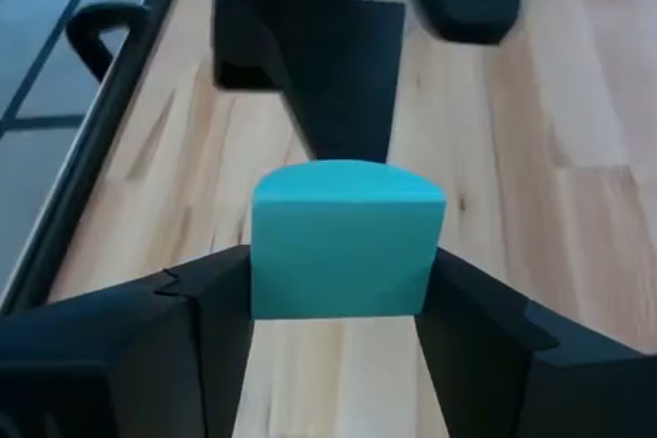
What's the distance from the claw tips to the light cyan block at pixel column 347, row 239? 2.1 cm
